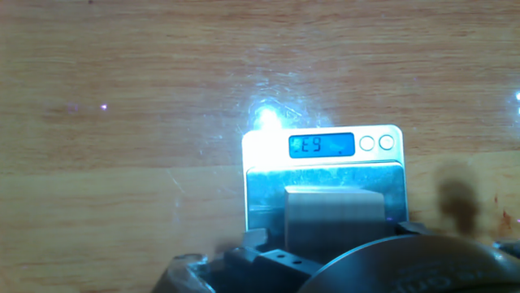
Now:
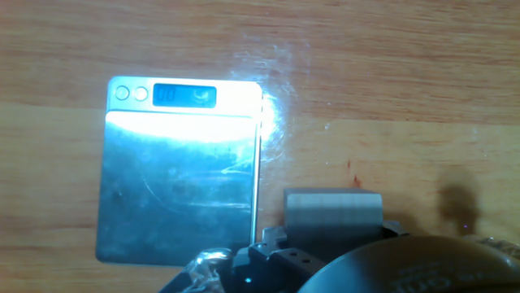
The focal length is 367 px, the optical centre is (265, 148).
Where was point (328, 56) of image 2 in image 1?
[461, 88]
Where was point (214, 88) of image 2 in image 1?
[351, 134]
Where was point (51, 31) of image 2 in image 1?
[172, 90]
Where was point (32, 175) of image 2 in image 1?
[169, 239]
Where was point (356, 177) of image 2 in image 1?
[504, 213]
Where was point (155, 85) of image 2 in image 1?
[290, 137]
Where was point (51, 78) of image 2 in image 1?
[178, 138]
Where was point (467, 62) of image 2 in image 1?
out of view
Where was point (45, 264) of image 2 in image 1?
out of view
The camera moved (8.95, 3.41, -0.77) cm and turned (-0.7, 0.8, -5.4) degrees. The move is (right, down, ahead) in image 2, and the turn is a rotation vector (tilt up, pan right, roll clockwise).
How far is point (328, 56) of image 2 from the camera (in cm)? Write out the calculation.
In image 1: (461, 88)
Lens distortion: small
Corrected for the turn = (461, 88) rotated by (0.7, -0.8, 5.4) degrees = (460, 102)
Disparity in x = 460 − 328 = 132 px
Pixels from centre = 460 − 265 = 195 px
Depth = (focal length × move right − pixels from centre × move ahead) / disparity = (367 × 8.95 − 195 × (-0.77)) / 132 = (3284.65 − (-150.15)) / 132 = 3434.8 / 132 = 26.0 cm
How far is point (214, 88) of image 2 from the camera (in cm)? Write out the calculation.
In image 1: (351, 134)
Lens distortion: small
Corrected for the turn = (351, 134) rotated by (0.7, -0.8, 5.4) degrees = (347, 137)
Disparity in x = 347 − 214 = 133 px
Pixels from centre = 347 − 265 = 82 px
Depth = (focal length × move right − pixels from centre × move ahead) / disparity = (367 × 8.95 − 82 × (-0.77)) / 133 = (3284.65 − (-63.14)) / 133 = 3347.79 / 133 = 25.2 cm
